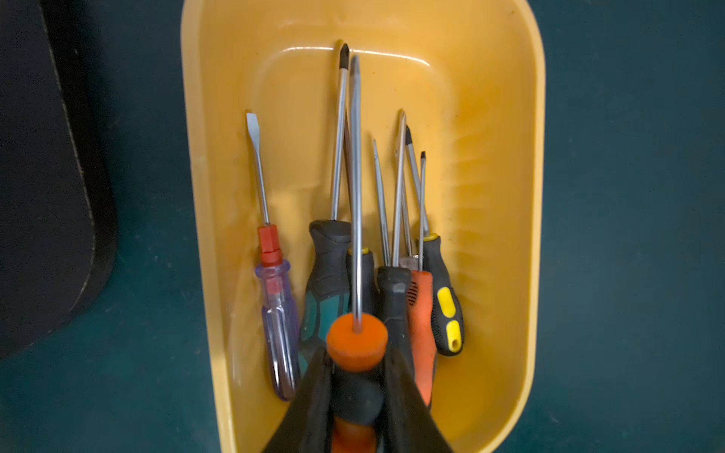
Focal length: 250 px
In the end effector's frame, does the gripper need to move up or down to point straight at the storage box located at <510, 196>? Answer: up
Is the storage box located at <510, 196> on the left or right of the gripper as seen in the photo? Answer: right
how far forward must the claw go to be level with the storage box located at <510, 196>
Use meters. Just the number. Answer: 0.069
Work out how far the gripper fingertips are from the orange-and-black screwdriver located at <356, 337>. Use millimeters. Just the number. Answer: 22
